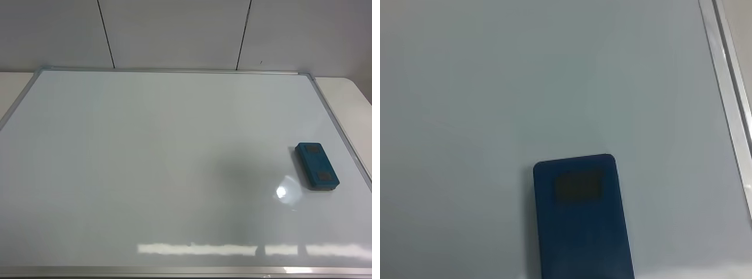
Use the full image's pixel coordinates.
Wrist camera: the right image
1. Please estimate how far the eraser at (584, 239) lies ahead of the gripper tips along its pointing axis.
~19.3 cm
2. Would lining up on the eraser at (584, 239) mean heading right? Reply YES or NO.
YES
